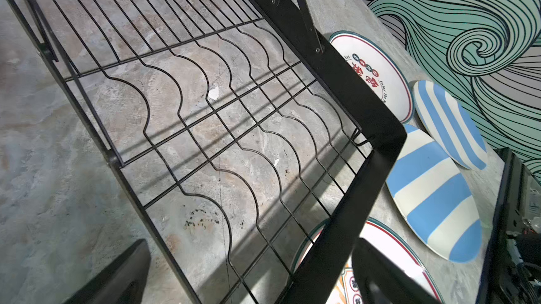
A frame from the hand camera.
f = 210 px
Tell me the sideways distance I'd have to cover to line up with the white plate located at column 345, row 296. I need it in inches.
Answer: 3.8 right
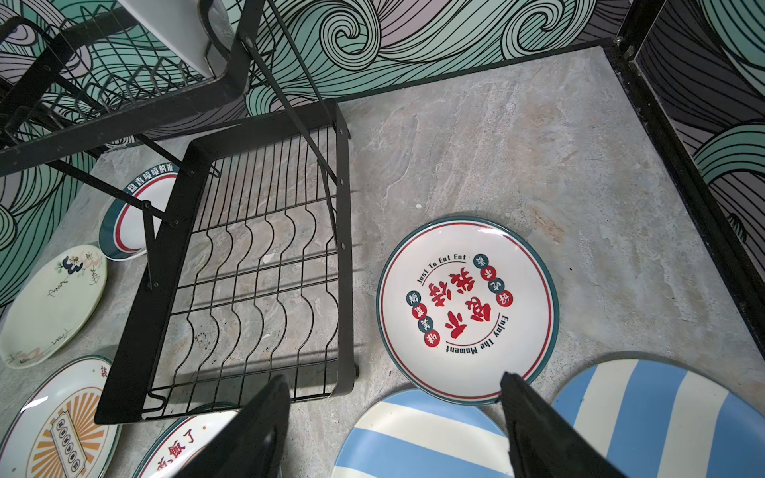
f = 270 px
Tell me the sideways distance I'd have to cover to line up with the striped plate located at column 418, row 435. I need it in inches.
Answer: 1.1 right
